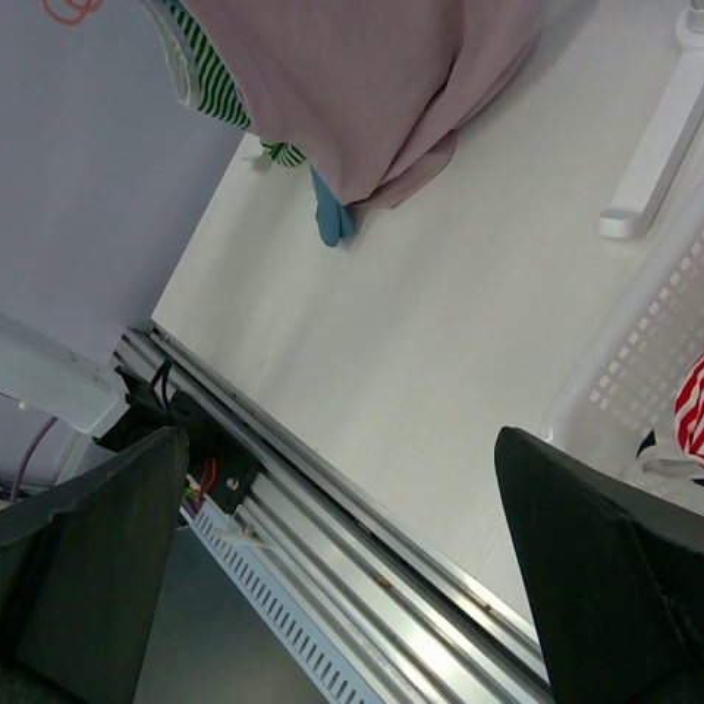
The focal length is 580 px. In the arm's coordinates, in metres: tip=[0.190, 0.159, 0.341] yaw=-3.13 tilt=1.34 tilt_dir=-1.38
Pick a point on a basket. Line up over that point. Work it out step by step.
Basket: pixel (624, 385)
Where the gripper would land: (640, 535)
Error right in the picture ≈ 0.023 m (measured parallel to the ground, though from here the point appears left of the landing spot)
Error up in the picture ≈ 0.083 m
Picture right, in the arm's axes = (cos(yaw), sin(yaw)) = (cos(-3.13), sin(-3.13)) = (-1.000, -0.012)
Picture up, in the arm's axes = (-sin(yaw), cos(yaw)) = (0.012, -1.000)
Move = error right * picture right + error up * picture up = 0.023 * (-1.000, -0.012) + 0.083 * (0.012, -1.000) = (-0.022, -0.083) m
New position = tip + move = (0.190, 0.159) + (-0.022, -0.083) = (0.168, 0.076) m
Distance to move = sqrt((-0.022)^2 + (-0.083)^2) = 0.086 m
Lined up to begin with (within 0.02 m)? 0.086 >= 0.02, so no
